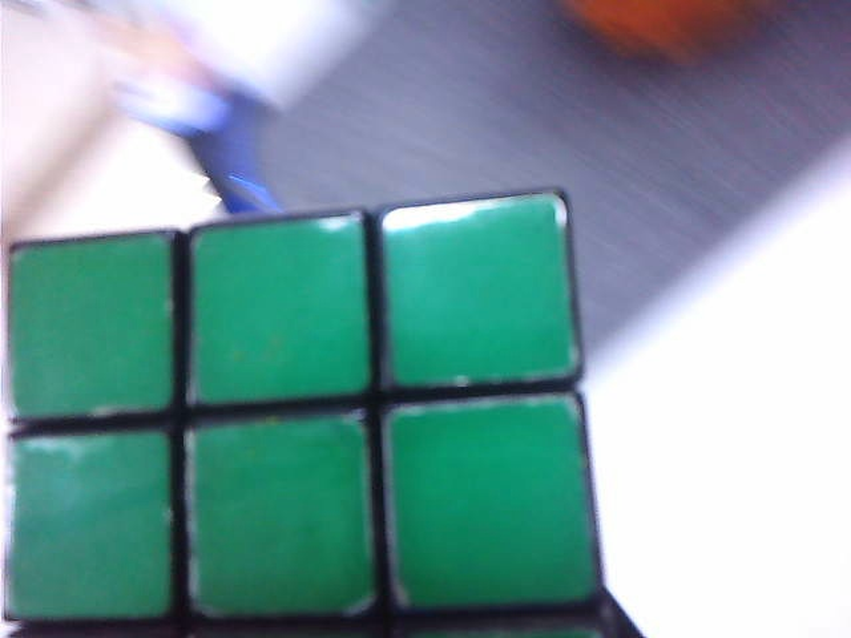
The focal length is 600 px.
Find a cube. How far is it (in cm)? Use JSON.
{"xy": [488, 491], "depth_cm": 5.5}
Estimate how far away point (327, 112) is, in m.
0.356
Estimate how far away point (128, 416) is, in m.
0.059
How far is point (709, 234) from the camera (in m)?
0.247
